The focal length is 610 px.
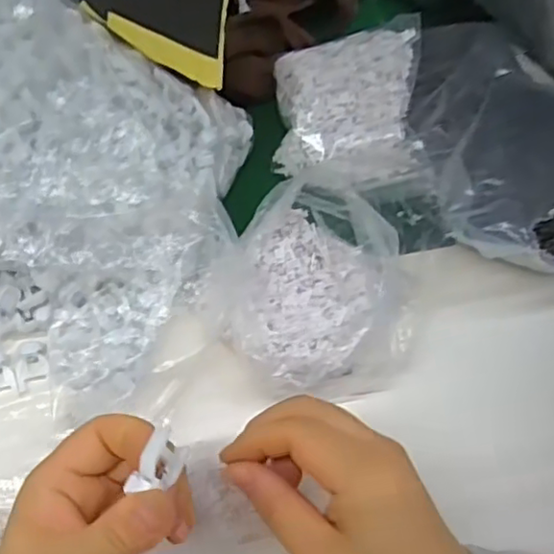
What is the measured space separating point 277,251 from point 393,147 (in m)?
0.099

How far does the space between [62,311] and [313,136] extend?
20.2 cm

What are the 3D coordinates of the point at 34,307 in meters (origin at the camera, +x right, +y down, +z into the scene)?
(-0.149, 0.018, 0.361)

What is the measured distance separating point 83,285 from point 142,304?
0.123 feet

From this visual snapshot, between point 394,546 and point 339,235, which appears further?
point 339,235

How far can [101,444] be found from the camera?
241 millimetres

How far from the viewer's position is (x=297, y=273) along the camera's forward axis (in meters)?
0.395

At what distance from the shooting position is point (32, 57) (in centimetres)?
36.7

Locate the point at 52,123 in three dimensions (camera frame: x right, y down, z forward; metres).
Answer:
(-0.131, -0.086, 0.361)

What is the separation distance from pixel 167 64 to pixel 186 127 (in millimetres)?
46

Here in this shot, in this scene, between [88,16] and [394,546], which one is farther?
[88,16]

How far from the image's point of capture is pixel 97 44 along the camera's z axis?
376 mm

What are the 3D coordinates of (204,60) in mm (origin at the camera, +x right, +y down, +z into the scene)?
(-51, -132, 425)

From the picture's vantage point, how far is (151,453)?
0.222 m

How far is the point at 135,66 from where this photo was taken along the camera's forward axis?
1.263 ft

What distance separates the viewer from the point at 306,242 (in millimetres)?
400

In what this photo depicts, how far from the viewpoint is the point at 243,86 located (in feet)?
1.560

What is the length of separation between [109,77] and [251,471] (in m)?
0.238

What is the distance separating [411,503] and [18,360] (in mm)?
239

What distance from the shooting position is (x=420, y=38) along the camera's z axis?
1.488 ft
